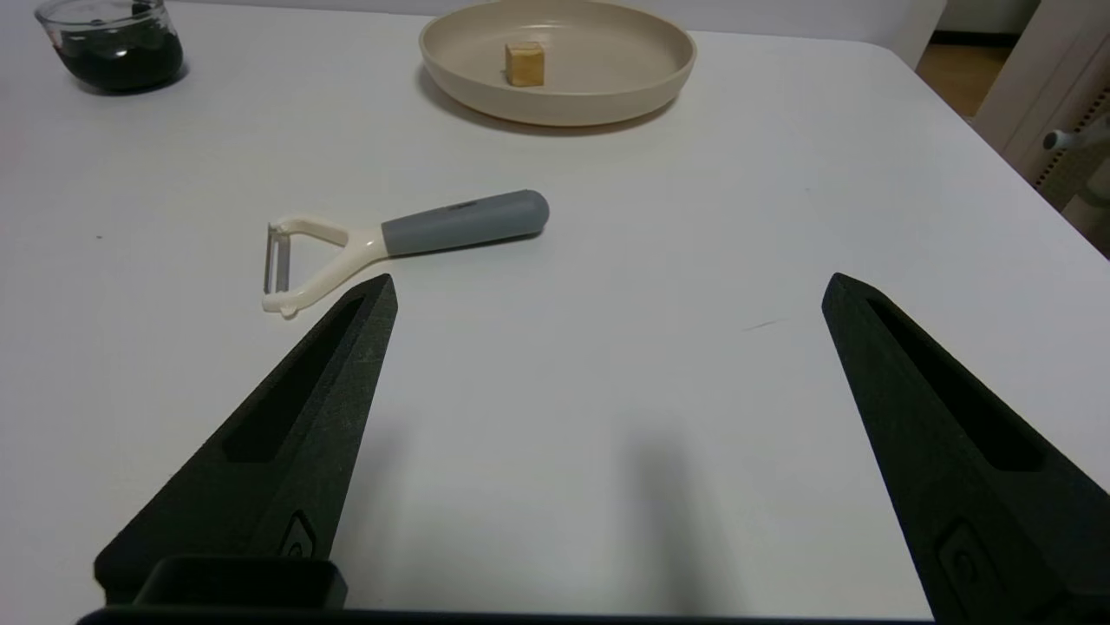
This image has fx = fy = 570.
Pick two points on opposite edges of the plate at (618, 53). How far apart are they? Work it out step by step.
Real size ≈ 20.9 cm
Opposite edges: (424, 62), (693, 62)
Size in pixels = 693 - 424 = 269 px
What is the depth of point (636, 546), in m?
0.182
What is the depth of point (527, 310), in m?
0.264
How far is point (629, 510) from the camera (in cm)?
19.1
